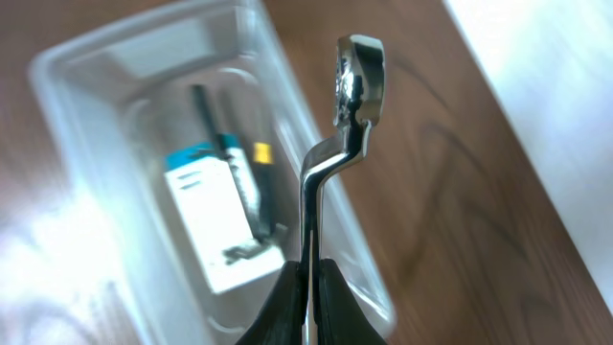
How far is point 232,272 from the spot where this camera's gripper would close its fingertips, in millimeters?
240

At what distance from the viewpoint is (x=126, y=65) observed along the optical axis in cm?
30.7

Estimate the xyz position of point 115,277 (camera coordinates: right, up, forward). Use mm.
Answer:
(-198, -112, 324)

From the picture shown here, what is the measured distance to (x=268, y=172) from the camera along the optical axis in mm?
351

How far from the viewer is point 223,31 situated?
31.0 centimetres

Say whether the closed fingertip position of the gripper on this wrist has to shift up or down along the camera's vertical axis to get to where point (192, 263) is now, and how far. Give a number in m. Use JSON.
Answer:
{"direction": "down", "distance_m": 0.064}

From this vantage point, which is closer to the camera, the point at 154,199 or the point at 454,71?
the point at 154,199

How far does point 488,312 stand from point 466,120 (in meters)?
0.235

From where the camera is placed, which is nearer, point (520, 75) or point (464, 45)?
point (520, 75)

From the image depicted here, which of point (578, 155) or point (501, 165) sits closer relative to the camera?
point (578, 155)

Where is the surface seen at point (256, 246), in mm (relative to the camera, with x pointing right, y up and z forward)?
(-49, -77, 318)

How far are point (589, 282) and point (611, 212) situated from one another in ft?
0.385

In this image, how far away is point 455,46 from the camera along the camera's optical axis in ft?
1.304

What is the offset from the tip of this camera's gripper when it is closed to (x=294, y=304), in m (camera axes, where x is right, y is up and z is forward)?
(-0.002, 0.006, -0.028)

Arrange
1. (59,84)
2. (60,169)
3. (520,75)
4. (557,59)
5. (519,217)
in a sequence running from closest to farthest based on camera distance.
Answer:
(59,84), (557,59), (60,169), (520,75), (519,217)

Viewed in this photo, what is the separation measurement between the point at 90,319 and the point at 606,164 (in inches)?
21.66

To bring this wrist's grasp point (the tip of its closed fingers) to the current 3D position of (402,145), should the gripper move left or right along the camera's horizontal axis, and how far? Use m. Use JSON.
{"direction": "right", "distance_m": 0.120}

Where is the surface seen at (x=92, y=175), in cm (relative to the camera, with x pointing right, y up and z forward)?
(-22.7, -0.5, 33.1)

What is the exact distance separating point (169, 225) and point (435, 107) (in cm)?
34.2

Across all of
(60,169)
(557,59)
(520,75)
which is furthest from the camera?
(520,75)

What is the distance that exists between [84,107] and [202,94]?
11.4 cm

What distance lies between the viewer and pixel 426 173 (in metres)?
0.376

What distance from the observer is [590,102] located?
0.299 metres

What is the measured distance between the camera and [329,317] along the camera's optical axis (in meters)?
0.061

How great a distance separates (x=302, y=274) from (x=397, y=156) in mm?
313

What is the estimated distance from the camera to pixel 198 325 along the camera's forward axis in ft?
1.079

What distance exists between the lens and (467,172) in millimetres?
383
